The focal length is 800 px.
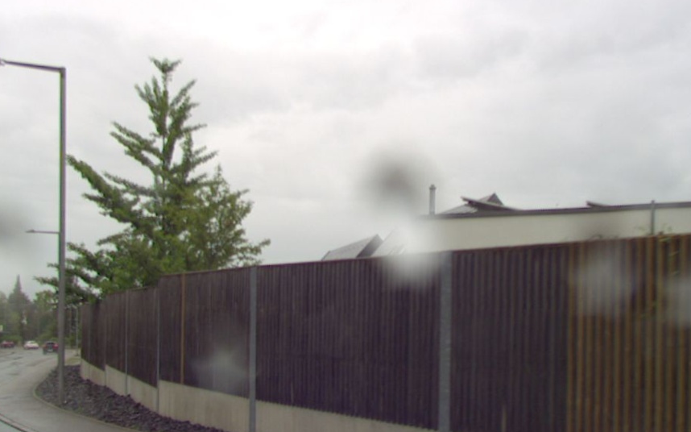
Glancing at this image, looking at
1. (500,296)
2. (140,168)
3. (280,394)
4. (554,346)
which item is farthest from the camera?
(140,168)

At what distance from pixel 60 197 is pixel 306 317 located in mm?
10899

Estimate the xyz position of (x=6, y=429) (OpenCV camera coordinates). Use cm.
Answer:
(-683, 413, 1547)

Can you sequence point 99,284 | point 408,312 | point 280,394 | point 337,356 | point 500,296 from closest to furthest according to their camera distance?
point 500,296 → point 408,312 → point 337,356 → point 280,394 → point 99,284

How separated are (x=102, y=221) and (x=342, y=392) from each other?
1656cm

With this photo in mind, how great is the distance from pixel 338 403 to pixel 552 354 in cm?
332

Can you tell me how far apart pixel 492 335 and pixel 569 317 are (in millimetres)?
972

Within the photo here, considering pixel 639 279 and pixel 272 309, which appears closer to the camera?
pixel 639 279

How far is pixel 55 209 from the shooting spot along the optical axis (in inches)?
765

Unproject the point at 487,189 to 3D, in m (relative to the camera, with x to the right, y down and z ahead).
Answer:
(3.21, -0.56, 18.66)

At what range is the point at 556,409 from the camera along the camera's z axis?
25.4 ft

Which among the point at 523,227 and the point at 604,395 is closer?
the point at 604,395

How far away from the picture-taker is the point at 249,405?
38.9 ft

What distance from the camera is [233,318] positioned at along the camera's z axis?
1249 cm

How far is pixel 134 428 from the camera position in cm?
1421

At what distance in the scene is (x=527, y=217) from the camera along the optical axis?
1832 centimetres

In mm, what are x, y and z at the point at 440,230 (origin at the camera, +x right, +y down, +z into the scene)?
(2212, 372, 19205)

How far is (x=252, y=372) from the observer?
11874 mm

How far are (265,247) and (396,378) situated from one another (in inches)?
288

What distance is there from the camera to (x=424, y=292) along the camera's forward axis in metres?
9.28

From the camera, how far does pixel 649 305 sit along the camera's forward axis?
7132 millimetres

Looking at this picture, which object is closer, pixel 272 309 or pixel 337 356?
pixel 337 356

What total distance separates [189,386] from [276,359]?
3.03 meters
